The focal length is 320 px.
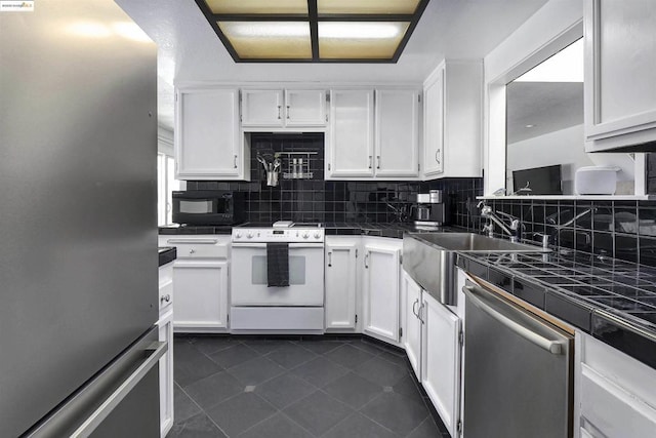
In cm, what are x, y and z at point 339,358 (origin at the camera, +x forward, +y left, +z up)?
(228, -9, -101)

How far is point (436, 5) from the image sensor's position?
167 cm

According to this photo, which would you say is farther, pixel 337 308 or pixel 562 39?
pixel 337 308

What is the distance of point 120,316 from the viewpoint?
2.33 ft

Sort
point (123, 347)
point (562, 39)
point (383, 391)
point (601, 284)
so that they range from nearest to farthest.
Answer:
point (123, 347)
point (601, 284)
point (562, 39)
point (383, 391)

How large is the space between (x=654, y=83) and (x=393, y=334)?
6.48 ft

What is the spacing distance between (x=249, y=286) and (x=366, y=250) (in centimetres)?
99

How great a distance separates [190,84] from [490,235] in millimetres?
2687

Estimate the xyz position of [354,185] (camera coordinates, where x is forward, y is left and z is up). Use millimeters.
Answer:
(3141, -260, 337)

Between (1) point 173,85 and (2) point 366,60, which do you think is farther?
(1) point 173,85

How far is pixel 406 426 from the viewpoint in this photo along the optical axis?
1.59 m

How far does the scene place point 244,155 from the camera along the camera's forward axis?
112 inches

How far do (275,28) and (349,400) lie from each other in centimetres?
218

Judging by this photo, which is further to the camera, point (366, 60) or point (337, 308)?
point (337, 308)

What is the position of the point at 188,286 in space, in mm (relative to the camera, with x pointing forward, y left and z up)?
(2568, 1140, -551)

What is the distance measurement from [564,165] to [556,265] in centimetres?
93

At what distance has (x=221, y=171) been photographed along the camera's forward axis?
2801mm

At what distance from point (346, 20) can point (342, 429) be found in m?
2.11

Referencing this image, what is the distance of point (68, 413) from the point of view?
21.4 inches

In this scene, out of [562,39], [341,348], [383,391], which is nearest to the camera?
[562,39]

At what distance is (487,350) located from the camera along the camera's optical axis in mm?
1099

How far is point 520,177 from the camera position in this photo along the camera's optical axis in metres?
2.05

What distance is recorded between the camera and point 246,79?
2.71 m
